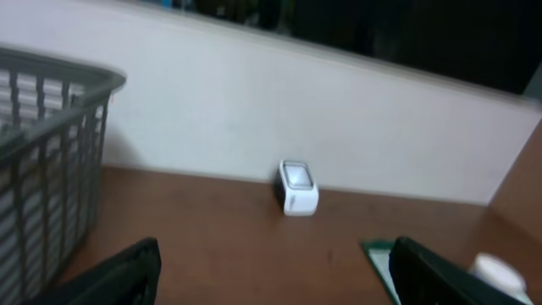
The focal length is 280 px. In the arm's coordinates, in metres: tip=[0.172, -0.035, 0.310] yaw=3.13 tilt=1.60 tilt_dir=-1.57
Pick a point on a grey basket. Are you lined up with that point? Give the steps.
Grey basket: pixel (51, 161)
Where the gripper would land, going straight down: below the picture
Gap right in the picture ≈ -0.208 m
Gap up in the picture ≈ 0.179 m
Picture right, in the arm's axes = (cos(yaw), sin(yaw)) = (cos(3.13), sin(3.13)) = (-1.000, 0.012)
Picture up, in the arm's axes = (-sin(yaw), cos(yaw)) = (-0.012, -1.000)
Move = gap right × picture right + gap up × picture up = -0.208 × (-1.000, 0.012) + 0.179 × (-0.012, -1.000) = (0.206, -0.181) m
New position = tip + move = (0.172, -0.035) + (0.206, -0.181) = (0.378, -0.216) m
Length of the move = √(0.206² + (-0.181)²) = 0.274 m
Lined up (within 0.02 m)? 0.274 ≥ 0.02, so no
